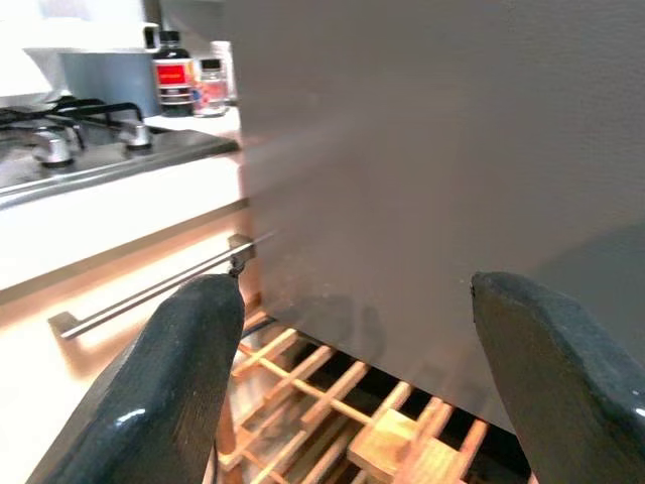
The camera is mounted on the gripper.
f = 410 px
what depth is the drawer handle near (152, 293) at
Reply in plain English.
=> In camera coordinates, the drawer handle near (152, 293) has a depth of 35.8 centimetres.
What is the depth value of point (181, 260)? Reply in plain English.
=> In this image, the depth of point (181, 260) is roughly 38.4 centimetres.
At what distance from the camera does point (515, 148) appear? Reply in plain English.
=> From the lens, point (515, 148) is about 24.9 centimetres away.
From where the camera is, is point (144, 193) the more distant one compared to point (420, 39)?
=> yes
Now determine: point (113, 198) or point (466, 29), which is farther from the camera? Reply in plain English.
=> Measured from the camera, the farther of point (113, 198) and point (466, 29) is point (113, 198).
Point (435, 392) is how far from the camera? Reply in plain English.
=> Along the camera's viewing axis, point (435, 392) is 37.0 centimetres out.
